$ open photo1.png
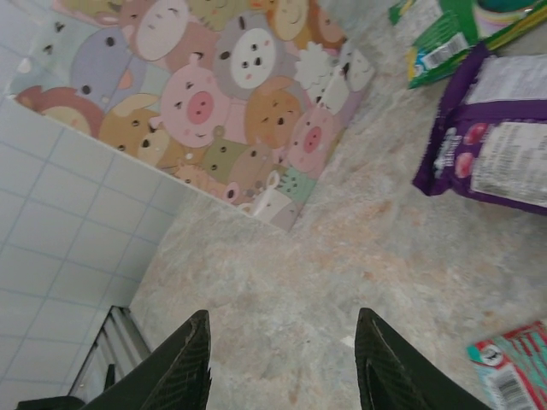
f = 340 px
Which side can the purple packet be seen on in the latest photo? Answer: Right.
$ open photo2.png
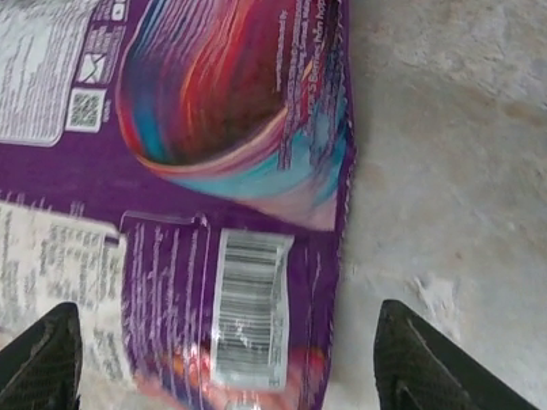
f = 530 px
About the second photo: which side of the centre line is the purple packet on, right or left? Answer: Left.
